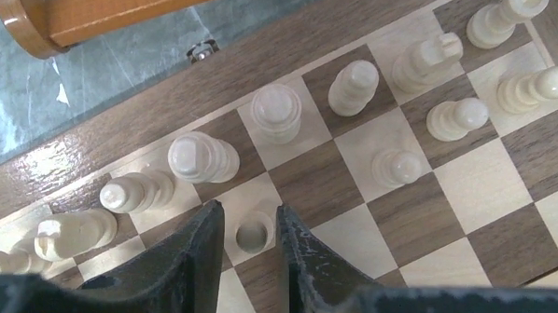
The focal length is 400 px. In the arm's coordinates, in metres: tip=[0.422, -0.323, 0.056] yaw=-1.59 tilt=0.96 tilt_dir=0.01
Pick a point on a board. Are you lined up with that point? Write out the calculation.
Board: pixel (529, 211)
Where the gripper would land, going straight down: (253, 208)
Offset right in the image: about 0.113 m
Offset up in the image: about 0.000 m
Image right, in the arm's axes = (cos(yaw), sin(yaw)) = (cos(-1.59), sin(-1.59)) = (-0.019, -1.000)
Image up, in the arm's axes = (-sin(yaw), cos(yaw)) = (1.000, -0.019)
Move = offset right * image right + offset up * image up = 0.113 * (-0.019, -1.000) + 0.000 * (1.000, -0.019) = (-0.002, -0.113) m
Goal = tip + move = (0.422, -0.323) + (-0.002, -0.113) = (0.420, -0.436) m
Length of the move = sqrt((-0.002)^2 + (-0.113)^2) = 0.113 m
Lined up (within 0.02 m)? 0.113 >= 0.02, so no
